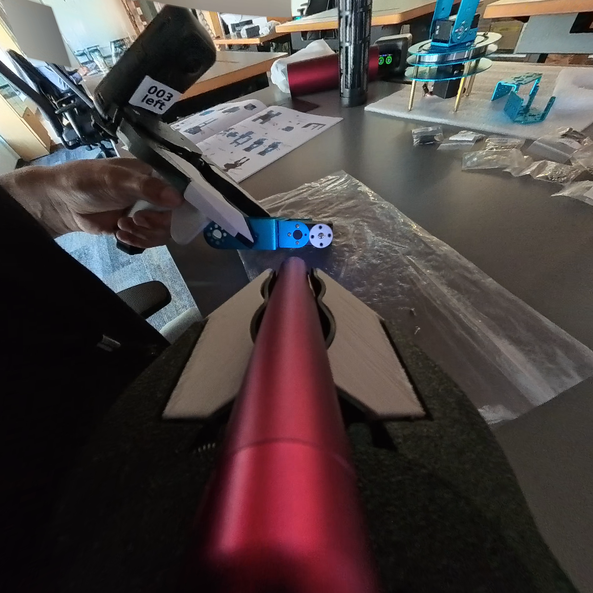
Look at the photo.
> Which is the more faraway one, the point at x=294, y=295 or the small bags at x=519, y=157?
small bags at x=519, y=157
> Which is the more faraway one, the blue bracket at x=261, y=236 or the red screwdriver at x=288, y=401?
blue bracket
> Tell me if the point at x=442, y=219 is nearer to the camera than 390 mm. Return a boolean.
true
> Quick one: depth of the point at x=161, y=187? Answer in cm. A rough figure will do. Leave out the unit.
20
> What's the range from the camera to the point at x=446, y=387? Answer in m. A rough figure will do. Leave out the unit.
0.07
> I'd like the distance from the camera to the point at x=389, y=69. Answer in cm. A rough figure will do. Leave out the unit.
58
